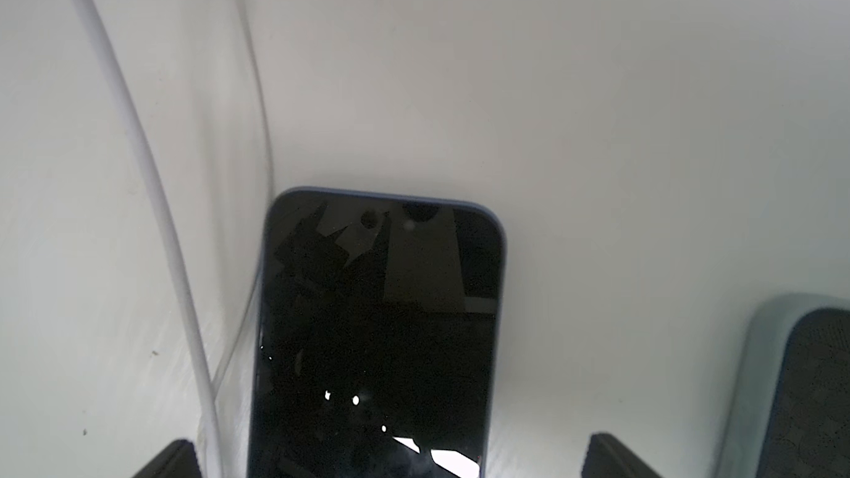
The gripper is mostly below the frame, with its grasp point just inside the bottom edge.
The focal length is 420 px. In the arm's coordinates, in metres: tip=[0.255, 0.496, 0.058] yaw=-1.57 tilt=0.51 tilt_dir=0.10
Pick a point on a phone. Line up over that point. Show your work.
Phone: pixel (372, 375)
Going straight down, the gripper lands at: (395, 411)
Offset right in the image ≈ -0.007 m
Offset up in the image ≈ 0.009 m
Image right, in the arm's axes = (cos(yaw), sin(yaw)) = (cos(-1.57), sin(-1.57)) = (0.001, -1.000)
Image up, in the arm's axes = (-sin(yaw), cos(yaw)) = (1.000, 0.001)
Move = offset right × image right + offset up × image up = -0.007 × (0.001, -1.000) + 0.009 × (1.000, 0.001) = (0.009, 0.007) m
Target = tip + move = (0.255, 0.496) + (0.009, 0.007) = (0.264, 0.503) m
Length of the move = √(0.009² + 0.007²) = 0.011 m
Lined up before moving (within 0.02 m)? 0.011 < 0.02, so yes
